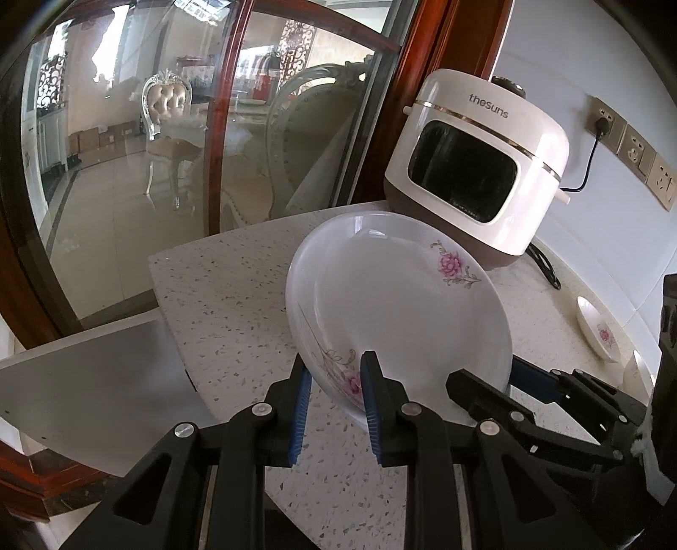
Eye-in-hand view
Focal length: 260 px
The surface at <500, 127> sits 18.7 cm from the camera.
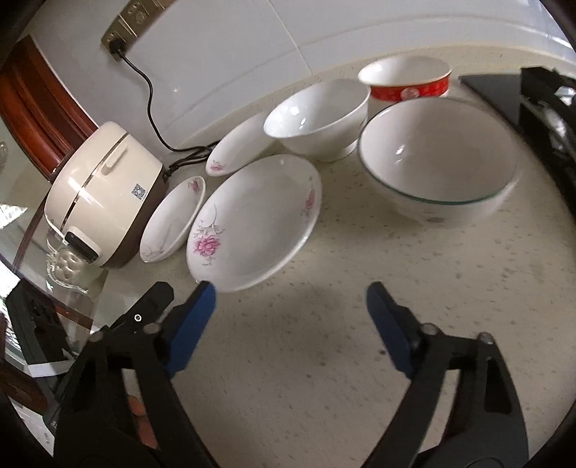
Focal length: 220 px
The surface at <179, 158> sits 49.4 cm from the camera.
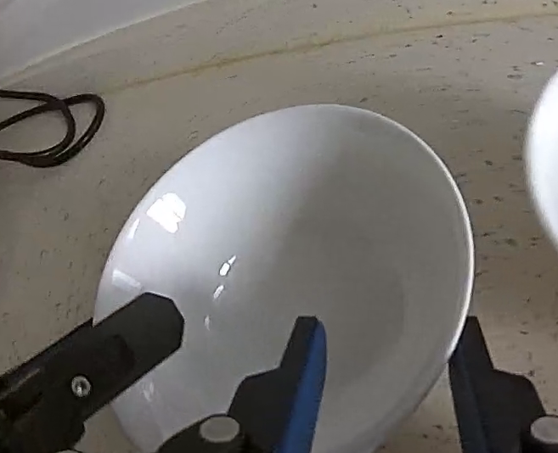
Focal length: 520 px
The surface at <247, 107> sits 28.1 cm from the camera.
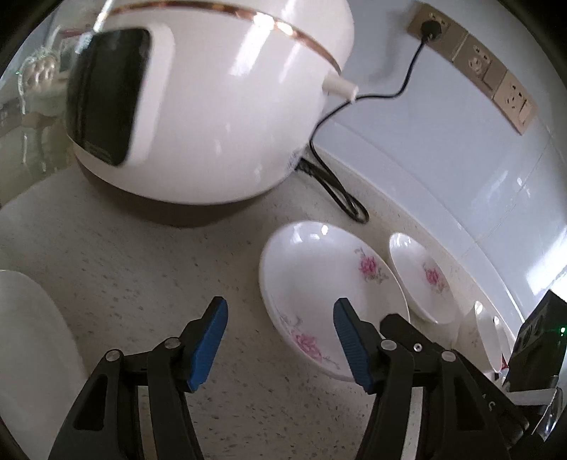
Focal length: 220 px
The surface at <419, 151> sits 28.2 cm from the camera.
